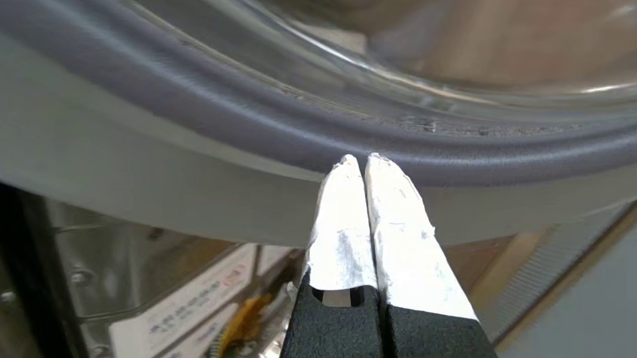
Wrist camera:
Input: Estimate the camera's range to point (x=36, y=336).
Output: It's roughly 41.2 cm from the lens.
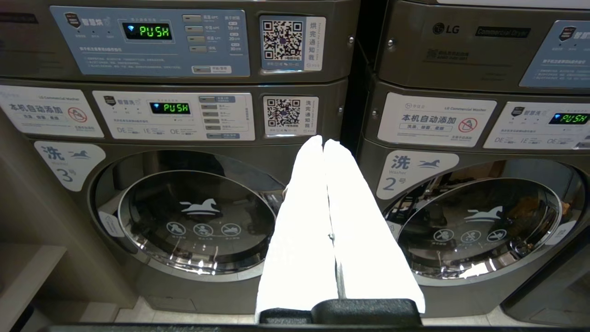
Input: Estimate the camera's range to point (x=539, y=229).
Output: It's roughly 82.6 cm from the lens.
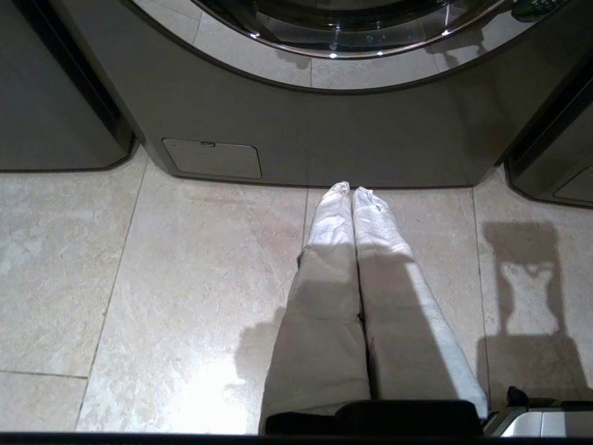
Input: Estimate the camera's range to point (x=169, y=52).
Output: It's roughly 51.0 cm from the lens.
